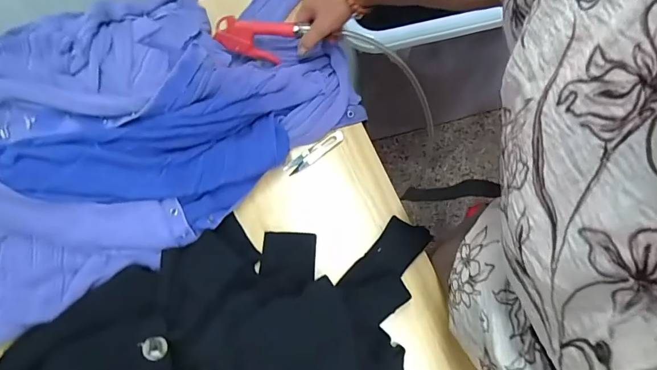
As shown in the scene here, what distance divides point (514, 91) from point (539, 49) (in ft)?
0.11

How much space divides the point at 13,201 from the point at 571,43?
557 millimetres

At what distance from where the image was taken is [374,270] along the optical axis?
0.55m

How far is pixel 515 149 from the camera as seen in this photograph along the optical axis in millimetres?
269

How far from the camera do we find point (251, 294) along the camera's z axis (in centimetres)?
50.6

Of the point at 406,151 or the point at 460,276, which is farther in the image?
the point at 406,151

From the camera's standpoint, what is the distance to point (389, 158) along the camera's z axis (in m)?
1.39

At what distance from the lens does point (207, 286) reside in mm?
521

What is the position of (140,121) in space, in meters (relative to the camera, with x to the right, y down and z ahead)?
(-0.232, -0.078, 0.499)

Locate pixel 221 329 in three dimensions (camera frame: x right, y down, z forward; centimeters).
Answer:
(-12.9, 17.3, 48.6)

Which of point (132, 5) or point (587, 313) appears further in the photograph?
point (132, 5)

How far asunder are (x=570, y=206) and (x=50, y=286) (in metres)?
0.57

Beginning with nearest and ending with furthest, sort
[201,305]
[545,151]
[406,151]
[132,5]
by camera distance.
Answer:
[545,151]
[201,305]
[132,5]
[406,151]

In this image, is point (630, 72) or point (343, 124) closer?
point (630, 72)

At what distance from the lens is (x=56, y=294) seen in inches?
19.94

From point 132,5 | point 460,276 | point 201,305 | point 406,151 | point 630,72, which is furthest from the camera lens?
point 406,151

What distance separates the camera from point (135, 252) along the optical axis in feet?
1.70

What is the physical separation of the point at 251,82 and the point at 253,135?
0.248 ft

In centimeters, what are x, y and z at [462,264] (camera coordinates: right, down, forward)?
(14.2, 8.4, 43.0)

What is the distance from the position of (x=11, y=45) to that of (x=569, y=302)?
0.65 m

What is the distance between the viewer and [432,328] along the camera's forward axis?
0.54 meters

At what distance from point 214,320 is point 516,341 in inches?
13.23

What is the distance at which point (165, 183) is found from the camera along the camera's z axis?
20.47 inches
